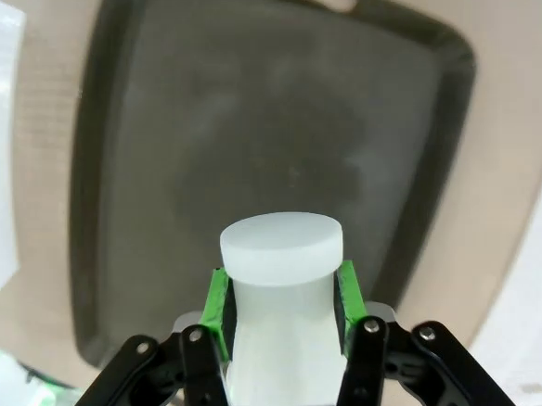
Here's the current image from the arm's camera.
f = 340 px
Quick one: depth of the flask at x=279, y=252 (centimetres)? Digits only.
12.4
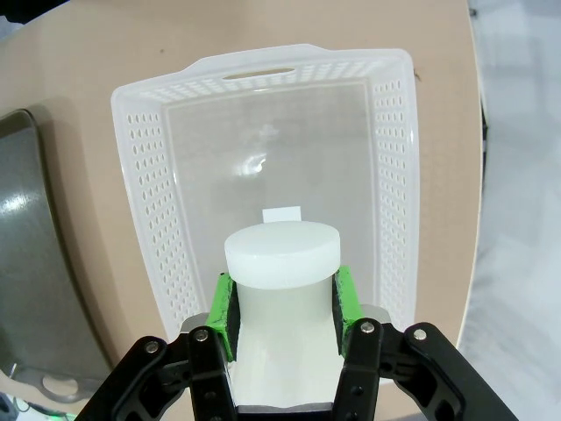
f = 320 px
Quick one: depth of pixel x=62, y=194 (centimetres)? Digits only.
28.8
